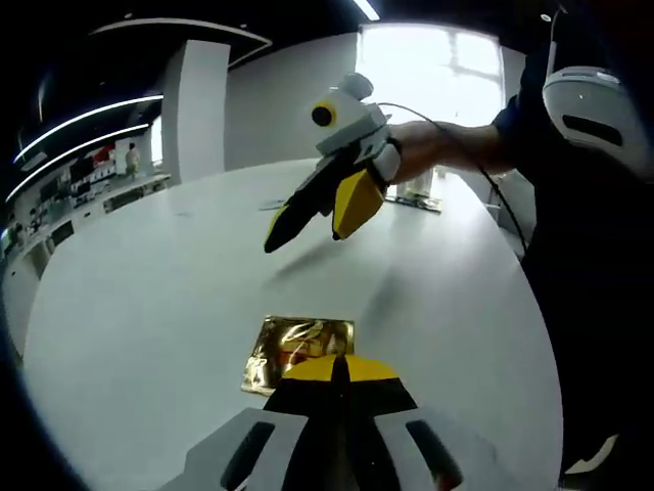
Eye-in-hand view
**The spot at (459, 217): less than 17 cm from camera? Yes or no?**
No.

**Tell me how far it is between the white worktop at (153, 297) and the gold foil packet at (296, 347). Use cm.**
15.9 cm.

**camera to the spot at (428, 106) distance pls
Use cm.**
179.4 cm.

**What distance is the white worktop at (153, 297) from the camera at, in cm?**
15.4 cm.

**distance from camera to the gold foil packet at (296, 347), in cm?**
12.7 cm.

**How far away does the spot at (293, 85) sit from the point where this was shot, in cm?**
218.3 cm.

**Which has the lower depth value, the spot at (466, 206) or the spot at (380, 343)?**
The spot at (380, 343).

